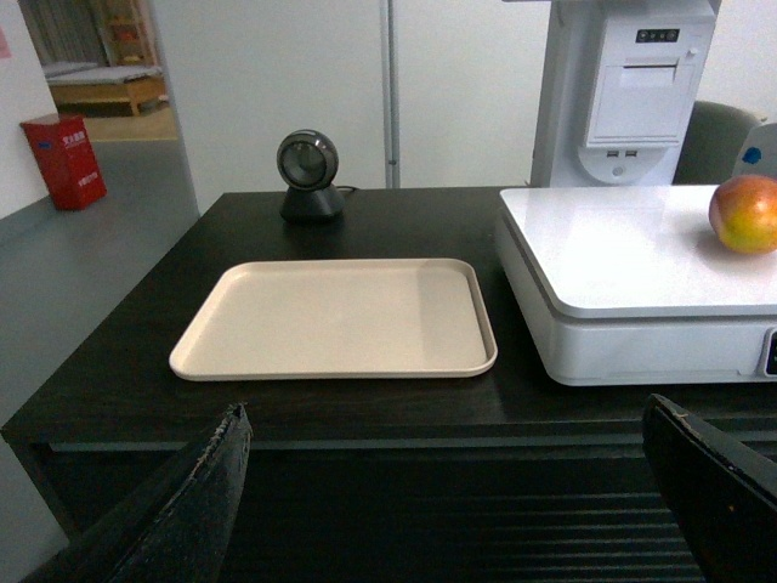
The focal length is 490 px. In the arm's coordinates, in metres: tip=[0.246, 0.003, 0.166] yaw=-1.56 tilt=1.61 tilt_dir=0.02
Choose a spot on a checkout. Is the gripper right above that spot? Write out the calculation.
Checkout: at (366, 419)
Spot straight below the gripper: below the picture
Error right in the picture: about -0.036 m
Error up in the picture: about 0.223 m
Picture right, in the arm's axes = (cos(yaw), sin(yaw)) = (cos(-1.56), sin(-1.56)) = (0.011, -1.000)
Picture up, in the arm's axes = (-sin(yaw), cos(yaw)) = (1.000, 0.011)
Move = error right * picture right + error up * picture up = -0.036 * (0.011, -1.000) + 0.223 * (1.000, 0.011) = (0.223, 0.038) m
Goal = tip + move = (0.246, 0.003) + (0.223, 0.038) = (0.469, 0.041) m
Length of the move = sqrt(0.223^2 + 0.038^2) = 0.226 m
Lined up (within 0.02 m)? 0.226 >= 0.02, so no
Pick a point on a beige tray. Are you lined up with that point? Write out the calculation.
Beige tray: at (334, 318)
Spot straight below the gripper: below the picture
Error right in the picture: about -0.077 m
Error up in the picture: about 0.368 m
Picture right, in the arm's axes = (cos(yaw), sin(yaw)) = (cos(-1.56), sin(-1.56)) = (0.011, -1.000)
Picture up, in the arm's axes = (-sin(yaw), cos(yaw)) = (1.000, 0.011)
Move = error right * picture right + error up * picture up = -0.077 * (0.011, -1.000) + 0.368 * (1.000, 0.011) = (0.367, 0.081) m
Goal = tip + move = (0.246, 0.003) + (0.367, 0.081) = (0.613, 0.084) m
Length of the move = sqrt(0.367^2 + 0.081^2) = 0.376 m
Lined up (within 0.02 m)? 0.376 >= 0.02, so no
